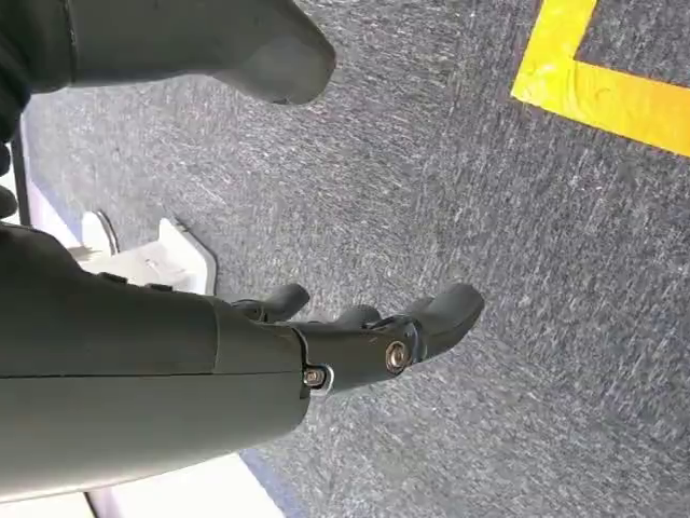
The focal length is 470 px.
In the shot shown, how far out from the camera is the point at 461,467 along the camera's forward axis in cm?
92.1

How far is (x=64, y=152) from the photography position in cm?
235.9

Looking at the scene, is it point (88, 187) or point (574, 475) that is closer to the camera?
point (574, 475)

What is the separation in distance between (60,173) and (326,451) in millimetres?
2142

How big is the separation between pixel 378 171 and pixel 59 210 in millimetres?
2425

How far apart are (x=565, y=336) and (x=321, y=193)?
58.1 centimetres

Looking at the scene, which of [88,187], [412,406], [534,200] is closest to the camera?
[534,200]

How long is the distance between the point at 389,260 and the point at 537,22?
48.1 centimetres

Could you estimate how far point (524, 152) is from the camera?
697 mm

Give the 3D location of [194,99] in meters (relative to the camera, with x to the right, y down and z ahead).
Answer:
(-0.436, -0.462, 1.359)

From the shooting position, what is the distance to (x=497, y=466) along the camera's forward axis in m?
0.855

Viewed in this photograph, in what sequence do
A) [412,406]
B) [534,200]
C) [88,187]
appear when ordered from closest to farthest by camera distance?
[534,200], [412,406], [88,187]

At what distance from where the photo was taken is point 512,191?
0.723 meters

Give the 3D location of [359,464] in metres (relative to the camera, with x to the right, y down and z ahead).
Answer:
(0.037, 0.517, 1.165)

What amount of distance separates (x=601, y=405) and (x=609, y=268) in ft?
0.700

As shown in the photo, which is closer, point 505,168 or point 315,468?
point 505,168

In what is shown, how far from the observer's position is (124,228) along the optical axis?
1980 mm

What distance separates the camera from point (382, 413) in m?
1.058

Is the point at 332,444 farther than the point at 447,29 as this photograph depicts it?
Yes

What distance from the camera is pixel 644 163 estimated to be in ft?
1.921

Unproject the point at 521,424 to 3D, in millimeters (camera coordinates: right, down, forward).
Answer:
(306, 288, 799)

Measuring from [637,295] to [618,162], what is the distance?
18.1cm

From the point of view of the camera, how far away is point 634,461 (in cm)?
67.1
